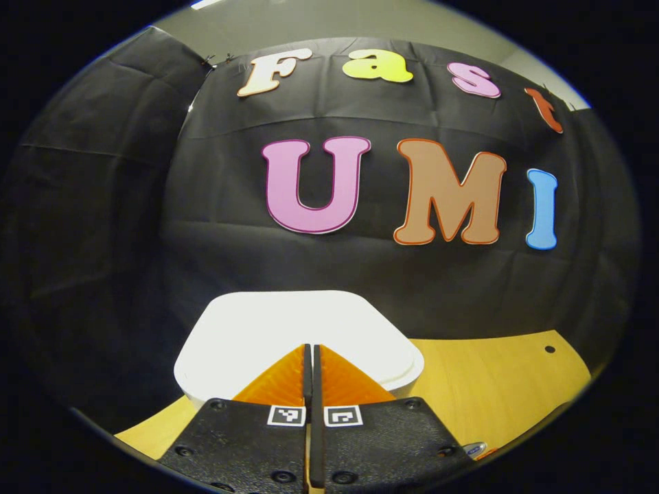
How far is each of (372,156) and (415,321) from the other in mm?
535

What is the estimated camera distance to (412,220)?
1.684ft

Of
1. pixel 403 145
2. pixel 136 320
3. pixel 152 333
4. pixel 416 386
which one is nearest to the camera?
pixel 416 386

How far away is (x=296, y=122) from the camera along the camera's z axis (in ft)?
1.772

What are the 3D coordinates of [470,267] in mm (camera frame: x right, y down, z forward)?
(390, 61, 506)

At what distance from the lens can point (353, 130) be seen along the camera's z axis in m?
0.507

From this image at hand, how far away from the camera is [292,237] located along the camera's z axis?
60.7 centimetres

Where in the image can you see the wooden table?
[493,391]

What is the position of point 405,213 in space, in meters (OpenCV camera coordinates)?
(0.191, -0.096, 0.516)

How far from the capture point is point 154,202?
0.593 metres

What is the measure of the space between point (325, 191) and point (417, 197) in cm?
24.0

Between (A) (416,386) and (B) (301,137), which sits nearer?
(A) (416,386)

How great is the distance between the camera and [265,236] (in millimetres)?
624

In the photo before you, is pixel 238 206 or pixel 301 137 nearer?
pixel 301 137

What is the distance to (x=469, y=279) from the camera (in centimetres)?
51.3

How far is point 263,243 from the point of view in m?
0.627

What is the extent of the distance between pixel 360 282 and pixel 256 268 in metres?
0.321

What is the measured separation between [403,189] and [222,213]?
1.812ft
